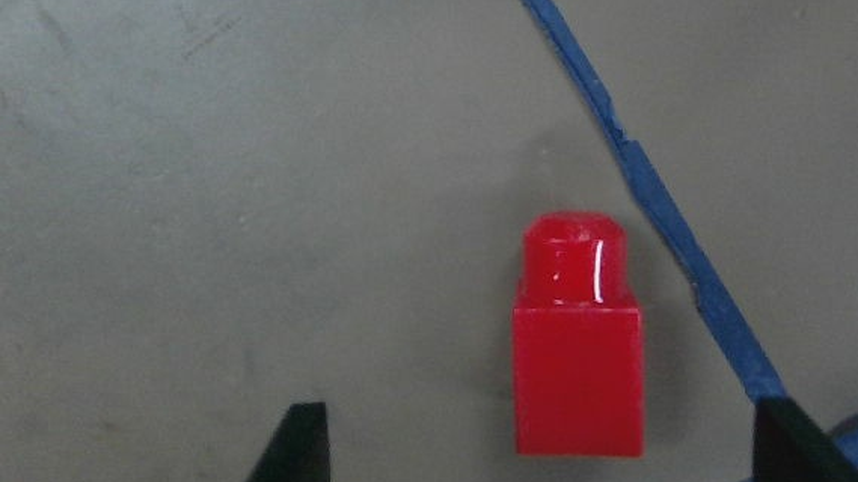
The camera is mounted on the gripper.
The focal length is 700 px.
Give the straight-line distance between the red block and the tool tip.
Approximately 0.018 metres.
